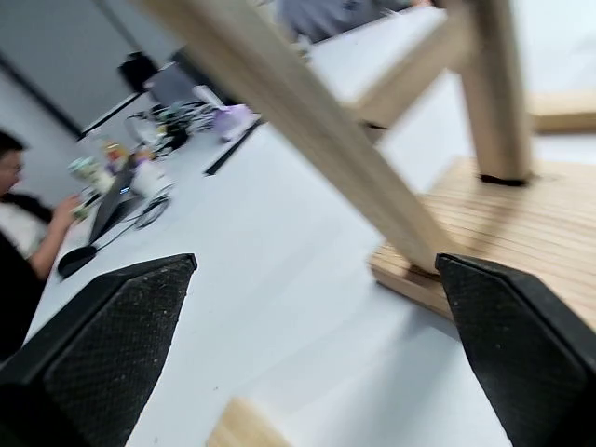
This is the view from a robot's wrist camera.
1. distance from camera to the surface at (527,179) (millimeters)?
Around 192 mm.
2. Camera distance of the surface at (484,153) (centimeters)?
The surface at (484,153) sits about 19.8 cm away.
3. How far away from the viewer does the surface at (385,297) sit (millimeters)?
211 mm from the camera.
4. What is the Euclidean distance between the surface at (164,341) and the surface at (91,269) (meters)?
Somewhere around 0.591 m.
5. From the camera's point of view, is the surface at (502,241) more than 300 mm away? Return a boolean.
false
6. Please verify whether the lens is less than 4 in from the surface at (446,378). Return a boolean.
false
